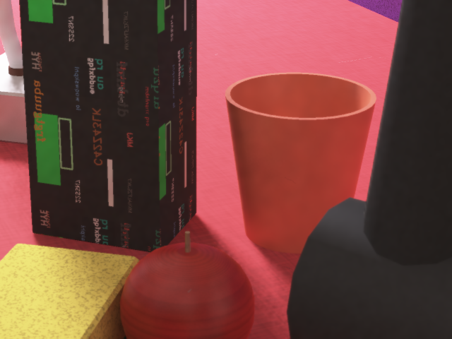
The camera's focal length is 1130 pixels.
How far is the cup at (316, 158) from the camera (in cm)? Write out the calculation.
True size ≈ 7.7 cm
Opposite edges: (235, 170), (363, 152)
Apparent size = √((363 - 235)² + (170 - 152)²) = 129 px
Distance = focal length · true size / apparent size = 1130 · 7.7 / 129 = 67.4 cm
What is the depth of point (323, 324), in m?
0.371
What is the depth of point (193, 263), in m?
0.535
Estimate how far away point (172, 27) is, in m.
0.648
